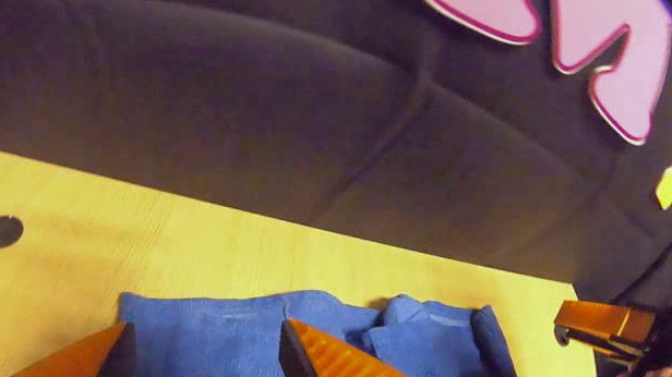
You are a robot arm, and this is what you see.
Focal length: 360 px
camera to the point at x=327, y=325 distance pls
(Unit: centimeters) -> The distance between the camera and the point at x=327, y=325 comes out to 33.1 cm.
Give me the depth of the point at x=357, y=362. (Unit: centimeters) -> The distance from the camera to the point at x=357, y=362 is 11.2 cm.
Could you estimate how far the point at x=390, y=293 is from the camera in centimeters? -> Looking through the camera, the point at x=390, y=293 is about 41.8 cm away.
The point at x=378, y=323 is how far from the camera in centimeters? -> Along the camera's viewing axis, the point at x=378, y=323 is 36.6 cm out.
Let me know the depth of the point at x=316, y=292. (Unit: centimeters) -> The range from the camera to the point at x=316, y=292 is 35.1 cm.
